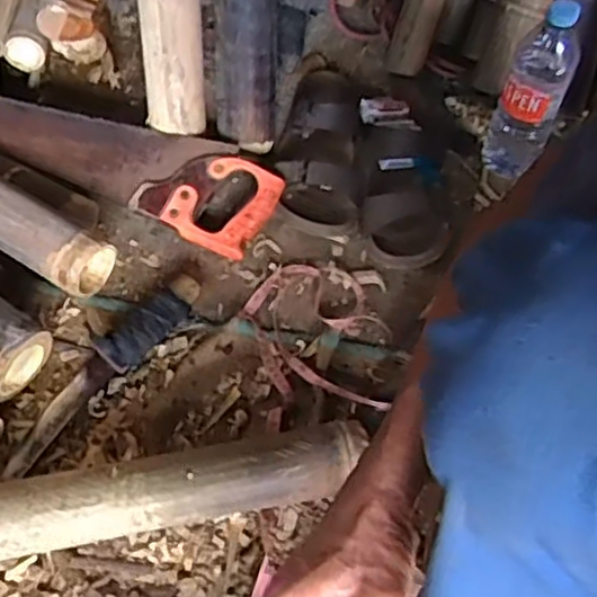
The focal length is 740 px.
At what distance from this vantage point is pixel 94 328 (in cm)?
78.1

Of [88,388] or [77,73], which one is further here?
[77,73]

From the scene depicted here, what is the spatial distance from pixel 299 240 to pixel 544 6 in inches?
16.85

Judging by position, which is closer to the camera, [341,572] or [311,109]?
[341,572]

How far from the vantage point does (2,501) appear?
24.21 inches

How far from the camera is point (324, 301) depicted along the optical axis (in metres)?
0.83

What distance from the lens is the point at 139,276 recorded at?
0.83m

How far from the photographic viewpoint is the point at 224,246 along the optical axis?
32.62 inches

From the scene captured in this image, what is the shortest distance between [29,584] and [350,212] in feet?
1.70

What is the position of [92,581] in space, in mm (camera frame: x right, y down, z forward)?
(-181, 249, 648)

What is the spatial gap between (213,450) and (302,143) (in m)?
0.43

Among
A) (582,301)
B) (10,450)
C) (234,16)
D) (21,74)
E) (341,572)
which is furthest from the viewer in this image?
(21,74)

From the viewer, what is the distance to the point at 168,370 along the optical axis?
2.489ft

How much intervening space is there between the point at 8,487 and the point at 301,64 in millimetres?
662

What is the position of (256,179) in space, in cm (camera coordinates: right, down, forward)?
(-5.0, -14.0, 86.2)

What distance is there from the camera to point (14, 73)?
0.94m

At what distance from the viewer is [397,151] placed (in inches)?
34.90

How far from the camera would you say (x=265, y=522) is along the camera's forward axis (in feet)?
2.26

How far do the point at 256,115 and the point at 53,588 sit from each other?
0.54 meters

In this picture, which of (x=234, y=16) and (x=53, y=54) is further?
(x=53, y=54)

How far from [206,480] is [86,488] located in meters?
0.10

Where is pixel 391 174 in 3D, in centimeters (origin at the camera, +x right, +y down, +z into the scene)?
(11.3, -15.3, 90.3)

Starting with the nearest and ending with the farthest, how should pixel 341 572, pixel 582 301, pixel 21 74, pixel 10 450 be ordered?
pixel 582 301 → pixel 341 572 → pixel 10 450 → pixel 21 74
